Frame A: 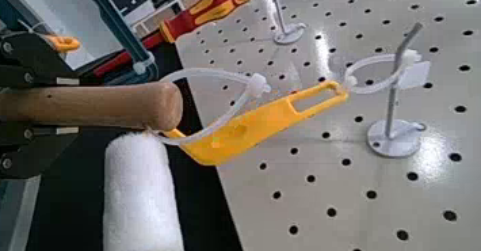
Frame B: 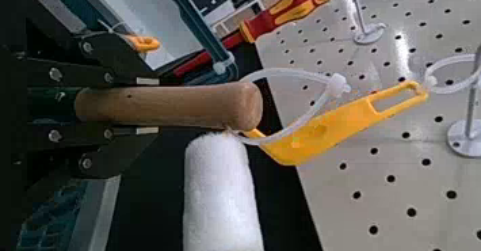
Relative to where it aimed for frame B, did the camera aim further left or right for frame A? right
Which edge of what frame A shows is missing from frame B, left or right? right
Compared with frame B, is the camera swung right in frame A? yes
